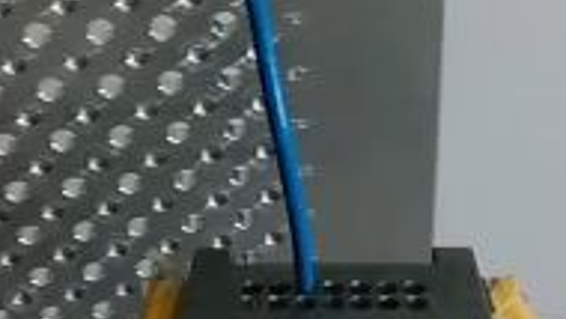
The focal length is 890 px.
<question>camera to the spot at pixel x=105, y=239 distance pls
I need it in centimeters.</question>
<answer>34.0 cm</answer>
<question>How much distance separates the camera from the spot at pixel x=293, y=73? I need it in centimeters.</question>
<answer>30.6 cm</answer>
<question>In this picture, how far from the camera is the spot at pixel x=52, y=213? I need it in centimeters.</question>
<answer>33.4 cm</answer>
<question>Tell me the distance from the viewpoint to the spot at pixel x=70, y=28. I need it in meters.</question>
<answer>0.293 m</answer>
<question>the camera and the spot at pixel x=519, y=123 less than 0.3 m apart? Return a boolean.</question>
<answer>false</answer>
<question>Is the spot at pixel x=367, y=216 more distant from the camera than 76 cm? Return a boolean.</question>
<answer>false</answer>
